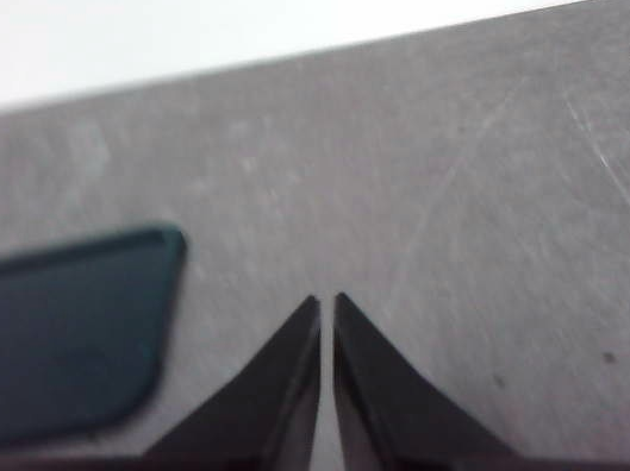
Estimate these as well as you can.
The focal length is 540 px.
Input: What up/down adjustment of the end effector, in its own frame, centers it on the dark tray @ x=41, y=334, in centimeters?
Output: down: 13.0 cm
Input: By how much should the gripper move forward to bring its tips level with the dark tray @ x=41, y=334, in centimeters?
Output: 16.6 cm
